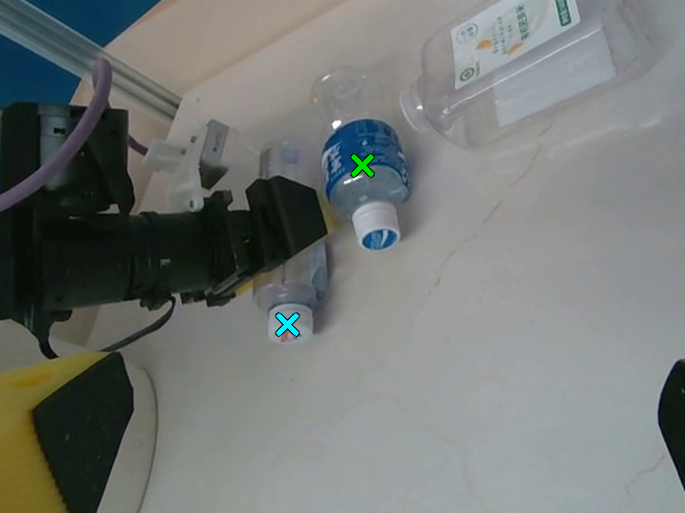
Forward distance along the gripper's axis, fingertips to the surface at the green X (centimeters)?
Roughly 28.2cm ahead of the tips.
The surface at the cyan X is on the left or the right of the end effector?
Left, that's it.
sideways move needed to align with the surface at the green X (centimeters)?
Looks like 2.1cm to the left.
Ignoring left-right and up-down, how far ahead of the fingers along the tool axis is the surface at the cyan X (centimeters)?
Approx. 22.5cm.
